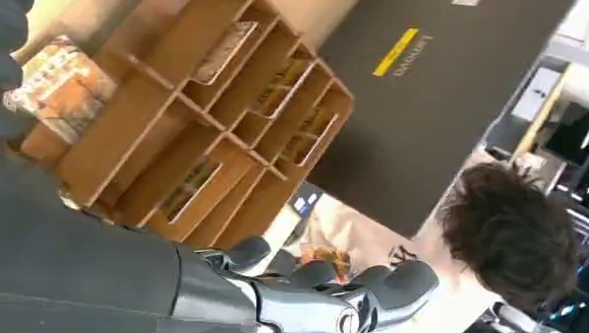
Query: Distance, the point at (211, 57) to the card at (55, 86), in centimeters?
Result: 11.1cm
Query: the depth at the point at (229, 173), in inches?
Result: 14.8in
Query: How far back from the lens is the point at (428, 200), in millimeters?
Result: 361mm
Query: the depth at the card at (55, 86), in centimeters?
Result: 31.6cm
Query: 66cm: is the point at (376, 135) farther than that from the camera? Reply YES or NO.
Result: NO
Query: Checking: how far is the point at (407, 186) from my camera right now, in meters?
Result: 0.378m
